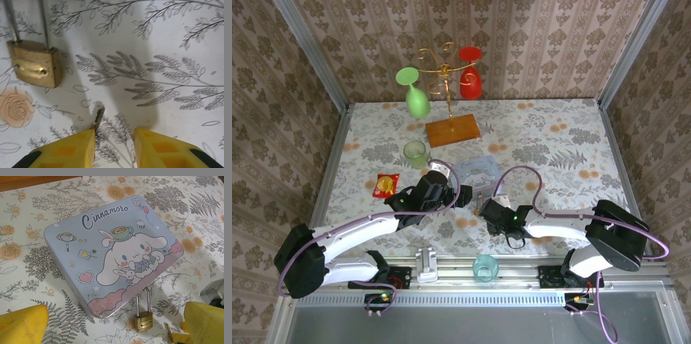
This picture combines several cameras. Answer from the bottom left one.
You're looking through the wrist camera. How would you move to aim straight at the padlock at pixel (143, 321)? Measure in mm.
46 mm right, then 107 mm down
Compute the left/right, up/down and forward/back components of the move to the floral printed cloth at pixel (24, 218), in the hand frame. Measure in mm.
159 mm left, then 35 mm up, then 177 mm forward
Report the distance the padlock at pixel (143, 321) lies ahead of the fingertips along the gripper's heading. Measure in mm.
78 mm
